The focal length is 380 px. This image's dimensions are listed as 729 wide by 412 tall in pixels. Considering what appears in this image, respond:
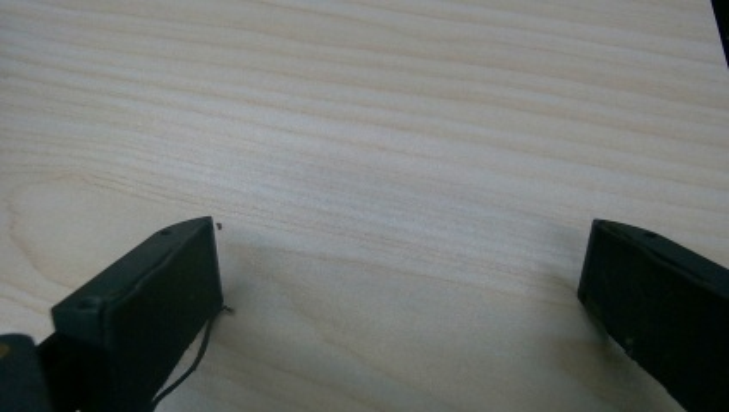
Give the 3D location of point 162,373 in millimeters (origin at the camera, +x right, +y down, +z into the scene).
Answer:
(-36, 30, 66)

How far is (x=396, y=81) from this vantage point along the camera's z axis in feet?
0.436

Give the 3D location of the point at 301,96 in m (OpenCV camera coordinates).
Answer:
(-0.022, -0.038, 0.130)

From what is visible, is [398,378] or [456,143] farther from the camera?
[456,143]

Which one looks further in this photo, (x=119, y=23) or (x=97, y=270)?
(x=119, y=23)

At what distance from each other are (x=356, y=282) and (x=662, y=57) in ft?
0.464

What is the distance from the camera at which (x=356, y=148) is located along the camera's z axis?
0.393ft

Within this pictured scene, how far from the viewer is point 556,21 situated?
0.148 m

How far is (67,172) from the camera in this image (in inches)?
4.58

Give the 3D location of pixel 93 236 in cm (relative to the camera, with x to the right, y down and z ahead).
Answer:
(-7.8, 0.9, 10.7)

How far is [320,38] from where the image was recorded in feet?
0.470

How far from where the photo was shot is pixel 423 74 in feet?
0.441

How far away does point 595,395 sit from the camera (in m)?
0.087

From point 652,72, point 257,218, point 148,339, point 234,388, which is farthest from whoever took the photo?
point 652,72

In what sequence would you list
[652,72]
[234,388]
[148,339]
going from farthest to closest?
1. [652,72]
2. [234,388]
3. [148,339]

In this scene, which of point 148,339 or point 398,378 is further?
point 398,378

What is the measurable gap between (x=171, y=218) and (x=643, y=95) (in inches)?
6.36

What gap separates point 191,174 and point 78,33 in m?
0.087

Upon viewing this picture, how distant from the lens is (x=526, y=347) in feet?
0.303

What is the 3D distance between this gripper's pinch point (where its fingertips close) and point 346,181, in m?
0.020

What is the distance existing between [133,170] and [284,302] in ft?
0.216

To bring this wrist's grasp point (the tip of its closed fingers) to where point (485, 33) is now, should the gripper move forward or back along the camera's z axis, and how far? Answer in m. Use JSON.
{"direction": "forward", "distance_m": 0.032}

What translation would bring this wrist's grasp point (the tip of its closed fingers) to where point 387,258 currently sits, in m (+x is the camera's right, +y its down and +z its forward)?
(-0.002, 0.008, -0.009)

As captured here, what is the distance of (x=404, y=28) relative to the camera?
0.478 feet

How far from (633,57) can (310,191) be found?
13.0 centimetres

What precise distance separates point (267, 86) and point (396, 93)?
0.046 m

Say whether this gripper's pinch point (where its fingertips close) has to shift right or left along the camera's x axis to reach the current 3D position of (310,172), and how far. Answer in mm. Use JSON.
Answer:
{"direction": "left", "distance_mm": 25}
